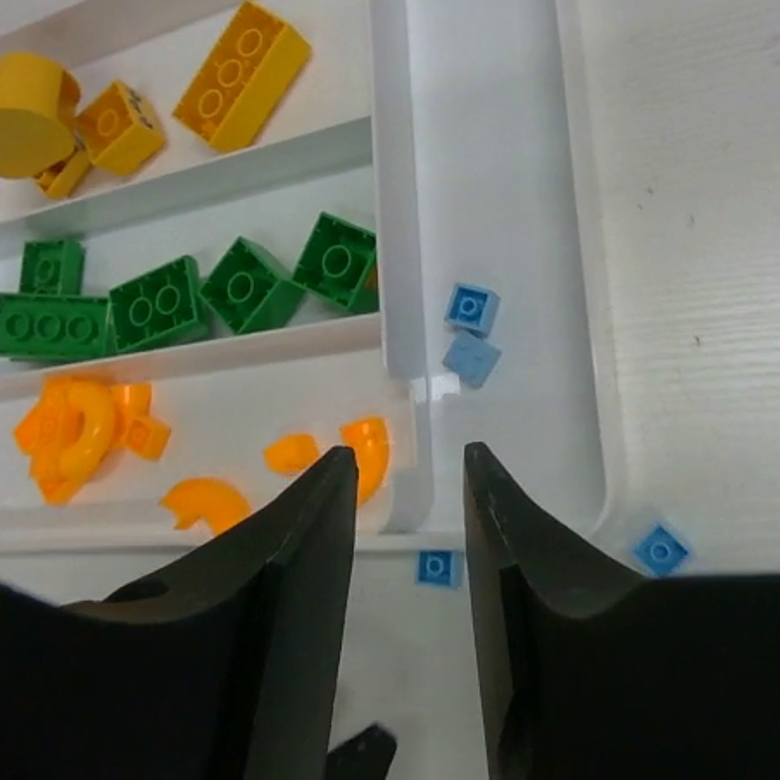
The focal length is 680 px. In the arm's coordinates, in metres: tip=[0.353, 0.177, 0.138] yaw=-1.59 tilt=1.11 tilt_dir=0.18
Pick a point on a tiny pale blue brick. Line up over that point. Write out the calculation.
Tiny pale blue brick: at (439, 565)
Spot straight below the gripper: (535, 479)
Offset right in the picture ≈ -0.035 m
Offset up in the picture ≈ -0.031 m
Picture right, in the arm's axes = (cos(yaw), sin(yaw)) = (cos(-1.59), sin(-1.59)) = (-0.019, -1.000)
Picture up, in the arm's axes = (-sin(yaw), cos(yaw)) = (1.000, -0.019)
Move = offset right × picture right + offset up × picture up = -0.035 × (-0.019, -1.000) + (-0.031) × (1.000, -0.019) = (-0.030, 0.036) m
New position = tip + move = (0.353, 0.177) + (-0.030, 0.036) = (0.323, 0.213) m
Distance to move = √((-0.030)² + 0.036²) = 0.047 m
Lined up before moving (within 0.02 m)? 0.047 ≥ 0.02, so no
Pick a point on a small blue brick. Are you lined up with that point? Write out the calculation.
Small blue brick: at (470, 356)
Spot straight below the gripper: (535, 479)
Offset right in the picture ≈ -0.020 m
Offset up in the picture ≈ 0.046 m
Picture right, in the arm's axes = (cos(yaw), sin(yaw)) = (cos(-1.59), sin(-1.59)) = (-0.019, -1.000)
Picture up, in the arm's axes = (-sin(yaw), cos(yaw)) = (1.000, -0.019)
Move = offset right × picture right + offset up × picture up = -0.020 × (-0.019, -1.000) + 0.046 × (1.000, -0.019) = (0.046, 0.019) m
New position = tip + move = (0.353, 0.177) + (0.046, 0.019) = (0.399, 0.196) m
Distance to move = √(0.046² + 0.019²) = 0.050 m
Lined up (within 0.02 m)? 0.050 ≥ 0.02, so no
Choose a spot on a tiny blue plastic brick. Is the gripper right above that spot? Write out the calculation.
Tiny blue plastic brick: at (661, 551)
Spot straight below the gripper: (535, 479)
Offset right in the picture ≈ 0.043 m
Offset up in the picture ≈ -0.025 m
Picture right, in the arm's axes = (cos(yaw), sin(yaw)) = (cos(-1.59), sin(-1.59)) = (-0.019, -1.000)
Picture up, in the arm's axes = (-sin(yaw), cos(yaw)) = (1.000, -0.019)
Move = offset right × picture right + offset up × picture up = 0.043 × (-0.019, -1.000) + (-0.025) × (1.000, -0.019) = (-0.026, -0.043) m
New position = tip + move = (0.353, 0.177) + (-0.026, -0.043) = (0.327, 0.134) m
Distance to move = √((-0.026)² + (-0.043)²) = 0.050 m
Lined up (within 0.02 m)? 0.050 ≥ 0.02, so no
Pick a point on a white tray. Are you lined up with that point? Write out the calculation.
White tray: at (420, 128)
Spot straight below the gripper: (535, 479)
Offset right in the picture ≈ -0.041 m
Offset up in the picture ≈ 0.147 m
Picture right, in the arm's axes = (cos(yaw), sin(yaw)) = (cos(-1.59), sin(-1.59)) = (-0.019, -1.000)
Picture up, in the arm's axes = (-sin(yaw), cos(yaw)) = (1.000, -0.019)
Move = offset right × picture right + offset up × picture up = -0.041 × (-0.019, -1.000) + 0.147 × (1.000, -0.019) = (0.148, 0.038) m
New position = tip + move = (0.353, 0.177) + (0.148, 0.038) = (0.501, 0.215) m
Distance to move = √(0.148² + 0.038²) = 0.153 m
Lined up (within 0.02 m)? 0.153 ≥ 0.02, so no
